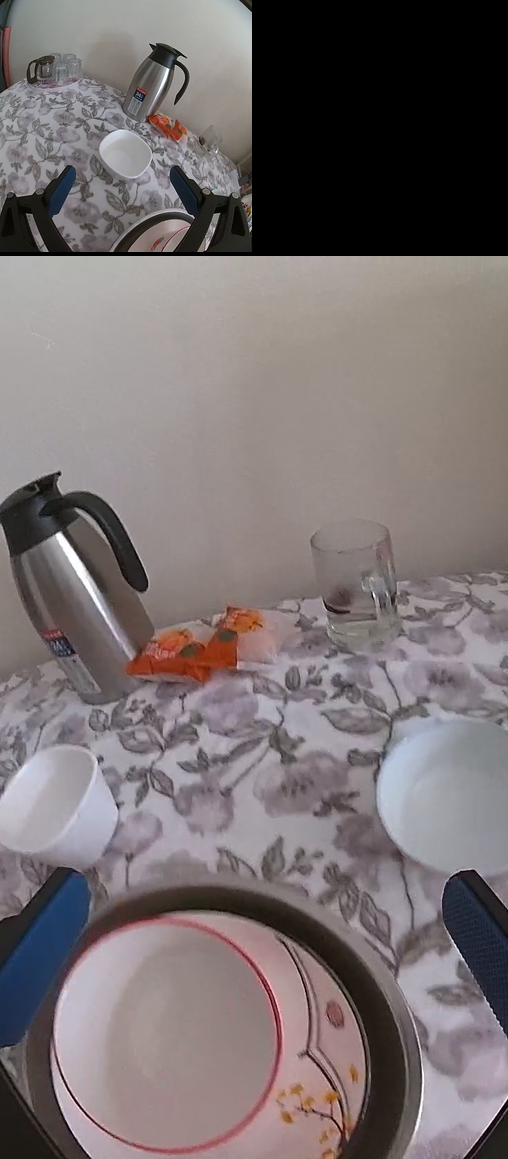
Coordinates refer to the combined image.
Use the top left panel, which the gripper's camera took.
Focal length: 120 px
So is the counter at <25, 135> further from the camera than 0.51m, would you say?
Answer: No
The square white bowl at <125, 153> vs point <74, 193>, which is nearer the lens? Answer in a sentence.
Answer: Point <74, 193> is closer to the camera.
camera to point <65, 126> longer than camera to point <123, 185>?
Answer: Yes
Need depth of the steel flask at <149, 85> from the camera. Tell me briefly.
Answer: Somewhere near 0.336m.
